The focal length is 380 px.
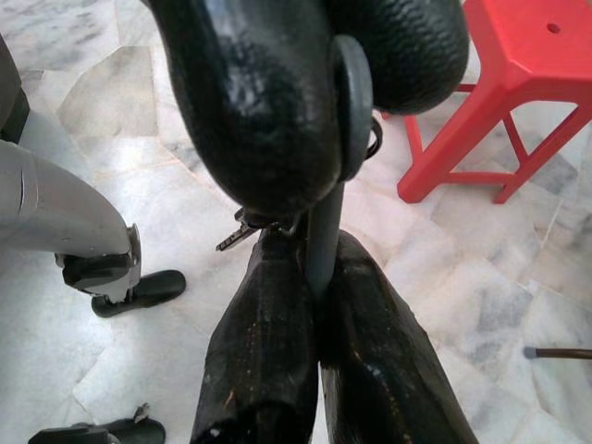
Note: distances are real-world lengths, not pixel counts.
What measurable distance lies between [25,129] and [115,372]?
0.659m

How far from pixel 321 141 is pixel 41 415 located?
0.857 m

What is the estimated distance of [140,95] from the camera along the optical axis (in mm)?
1019

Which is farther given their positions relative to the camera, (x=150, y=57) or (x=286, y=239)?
(x=150, y=57)

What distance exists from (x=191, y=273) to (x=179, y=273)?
0.031m

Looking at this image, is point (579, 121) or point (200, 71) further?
point (579, 121)

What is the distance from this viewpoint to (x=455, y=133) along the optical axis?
798 millimetres

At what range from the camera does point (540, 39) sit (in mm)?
710

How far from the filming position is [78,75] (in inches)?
40.18

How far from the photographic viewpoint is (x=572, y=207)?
1076 mm

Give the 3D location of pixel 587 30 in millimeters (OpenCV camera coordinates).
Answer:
(581, -375, 742)

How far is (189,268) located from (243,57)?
2.644 ft

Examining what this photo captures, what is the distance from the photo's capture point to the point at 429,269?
3.051 feet

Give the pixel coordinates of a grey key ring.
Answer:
[354, 102]

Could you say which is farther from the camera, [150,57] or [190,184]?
[150,57]

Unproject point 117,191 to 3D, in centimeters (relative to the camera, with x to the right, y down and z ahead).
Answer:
(-43.7, -6.1, 88.1)

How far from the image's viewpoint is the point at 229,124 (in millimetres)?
70

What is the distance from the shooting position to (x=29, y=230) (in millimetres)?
316
